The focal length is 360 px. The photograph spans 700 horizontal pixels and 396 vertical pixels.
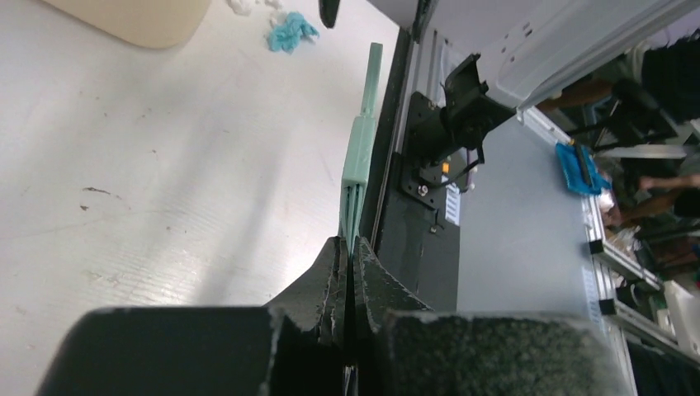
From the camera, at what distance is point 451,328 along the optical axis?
33 mm

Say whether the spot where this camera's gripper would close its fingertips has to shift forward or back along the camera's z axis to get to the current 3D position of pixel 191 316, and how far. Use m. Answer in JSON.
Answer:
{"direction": "back", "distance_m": 0.115}

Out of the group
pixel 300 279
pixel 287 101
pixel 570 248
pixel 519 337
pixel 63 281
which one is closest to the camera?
pixel 519 337

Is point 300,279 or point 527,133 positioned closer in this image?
point 300,279

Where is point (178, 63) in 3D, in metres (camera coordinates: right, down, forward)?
(-0.179, -0.140, 0.361)

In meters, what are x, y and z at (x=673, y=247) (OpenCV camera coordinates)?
(2.831, 0.407, 3.140)

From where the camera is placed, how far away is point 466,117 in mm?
426

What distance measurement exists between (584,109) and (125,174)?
2446 mm

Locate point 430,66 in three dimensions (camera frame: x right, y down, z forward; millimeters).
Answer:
(133, -238, 628)

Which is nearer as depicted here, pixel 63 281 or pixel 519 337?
pixel 519 337

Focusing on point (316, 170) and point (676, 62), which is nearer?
point (316, 170)

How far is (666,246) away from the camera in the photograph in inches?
124.80

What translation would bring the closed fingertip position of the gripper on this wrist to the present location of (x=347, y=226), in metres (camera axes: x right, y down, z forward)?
(-0.001, -0.009, -0.007)

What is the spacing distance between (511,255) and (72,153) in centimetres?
56.6

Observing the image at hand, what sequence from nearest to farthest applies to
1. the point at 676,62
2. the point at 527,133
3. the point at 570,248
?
the point at 570,248 < the point at 527,133 < the point at 676,62

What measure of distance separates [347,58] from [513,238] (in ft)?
1.262

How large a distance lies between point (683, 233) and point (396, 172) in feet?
11.401

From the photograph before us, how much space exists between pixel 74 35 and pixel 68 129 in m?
0.095

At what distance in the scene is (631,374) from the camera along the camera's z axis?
64.7 cm

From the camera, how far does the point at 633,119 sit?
1.608m

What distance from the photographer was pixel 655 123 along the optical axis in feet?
5.118

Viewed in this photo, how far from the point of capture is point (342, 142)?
44.9cm

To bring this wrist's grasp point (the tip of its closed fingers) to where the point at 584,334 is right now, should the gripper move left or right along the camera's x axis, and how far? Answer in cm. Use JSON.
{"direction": "right", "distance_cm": 2.3}

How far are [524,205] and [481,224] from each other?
0.150 metres

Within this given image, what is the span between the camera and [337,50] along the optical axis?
20.12 inches

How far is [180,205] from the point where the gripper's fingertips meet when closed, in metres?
0.223

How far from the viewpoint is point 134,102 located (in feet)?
1.058
